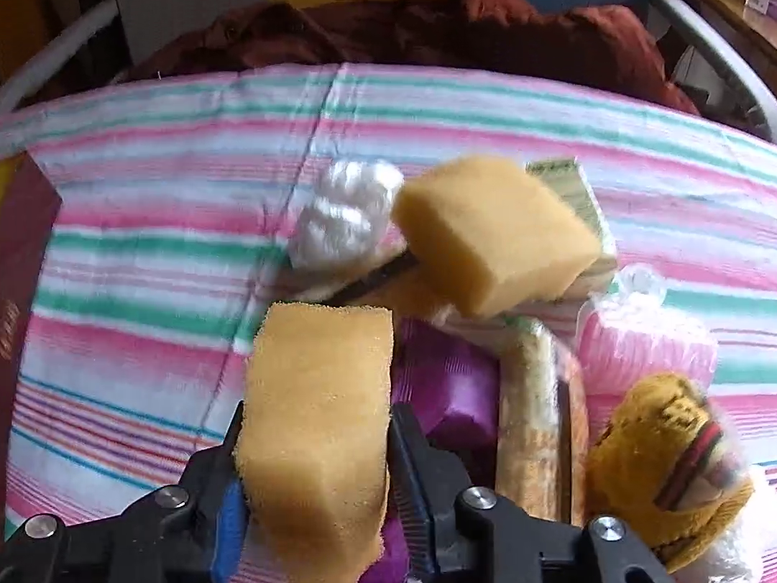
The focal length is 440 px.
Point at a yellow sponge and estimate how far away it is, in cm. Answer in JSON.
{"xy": [320, 441], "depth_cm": 8.9}
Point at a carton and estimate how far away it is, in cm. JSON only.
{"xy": [571, 185], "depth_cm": 19.7}
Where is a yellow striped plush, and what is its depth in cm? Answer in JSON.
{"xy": [672, 454], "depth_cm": 10.2}
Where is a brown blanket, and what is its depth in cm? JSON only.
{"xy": [405, 24], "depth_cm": 55.7}
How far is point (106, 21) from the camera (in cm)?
77.4
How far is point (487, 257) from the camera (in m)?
0.14
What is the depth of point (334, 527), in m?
0.09
